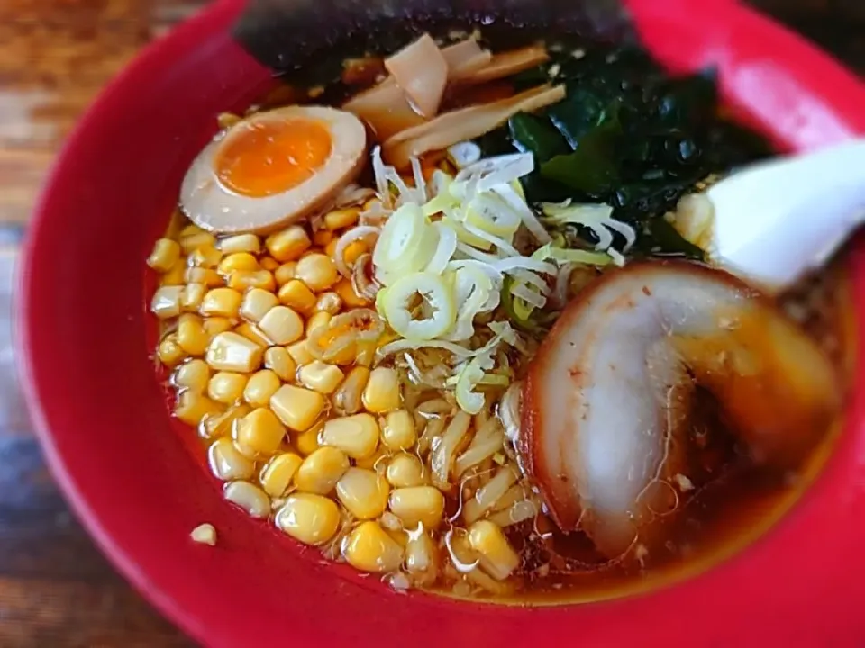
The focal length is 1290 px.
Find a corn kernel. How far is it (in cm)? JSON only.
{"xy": [308, 518], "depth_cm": 28.9}
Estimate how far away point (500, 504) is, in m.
0.298
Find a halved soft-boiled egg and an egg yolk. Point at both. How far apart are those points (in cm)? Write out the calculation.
Halved soft-boiled egg: pixel (274, 169), depth: about 32.9 cm
Egg yolk: pixel (272, 156), depth: about 33.0 cm
Offset across the image: about 0.4 cm
Depth offset = 33.0 - 32.9 = 0.1 cm
Straight-line distance = sqrt(offset across the image^2 + depth offset^2) = sqrt(0.4^2 + 0.1^2) = 0.4 cm
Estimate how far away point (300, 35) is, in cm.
34.7
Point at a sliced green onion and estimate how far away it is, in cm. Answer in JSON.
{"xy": [404, 244], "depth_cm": 30.6}
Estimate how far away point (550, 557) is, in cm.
29.3
